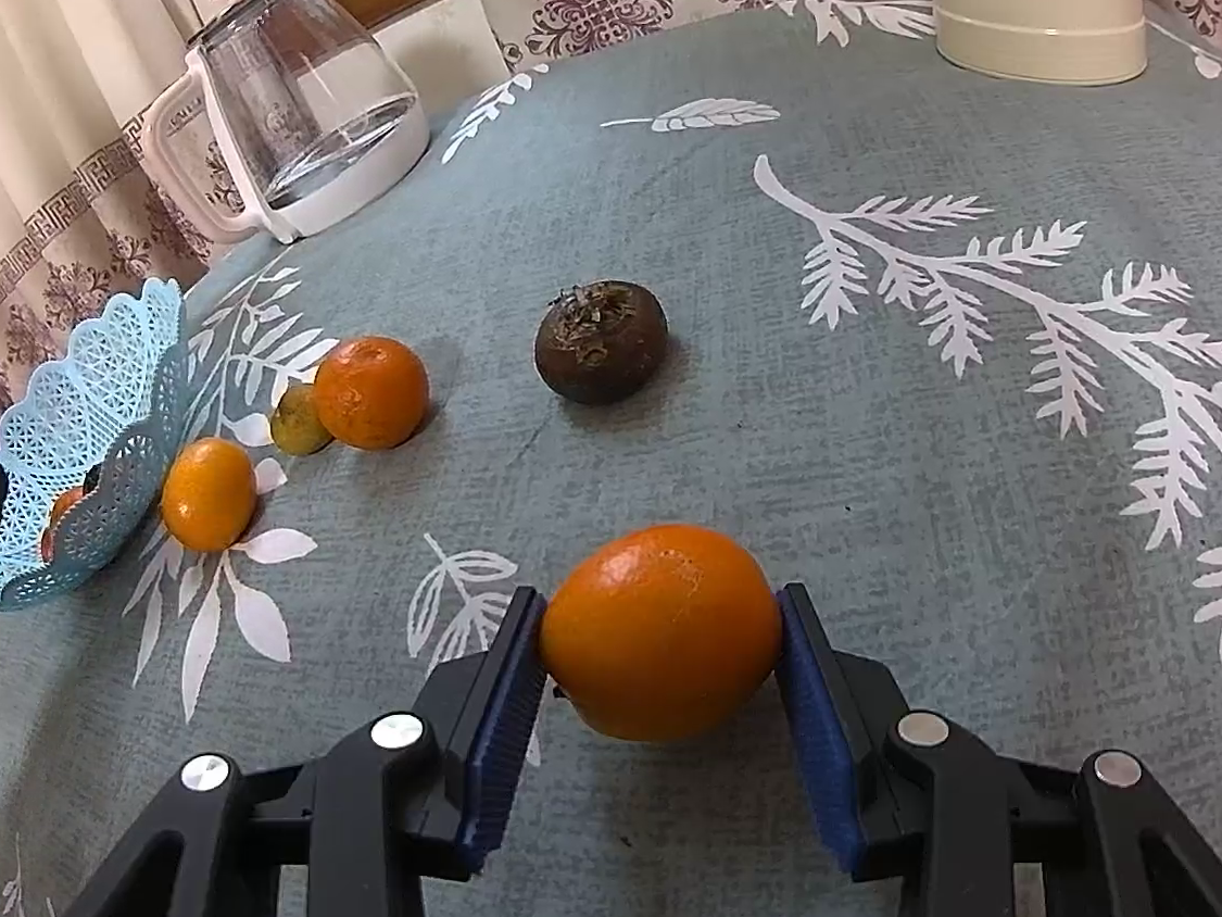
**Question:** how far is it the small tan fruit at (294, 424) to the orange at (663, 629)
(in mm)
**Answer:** roughly 185 millimeters

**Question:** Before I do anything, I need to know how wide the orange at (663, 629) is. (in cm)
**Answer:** roughly 3.9 centimeters

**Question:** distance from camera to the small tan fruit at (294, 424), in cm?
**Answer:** roughly 22.1 centimeters

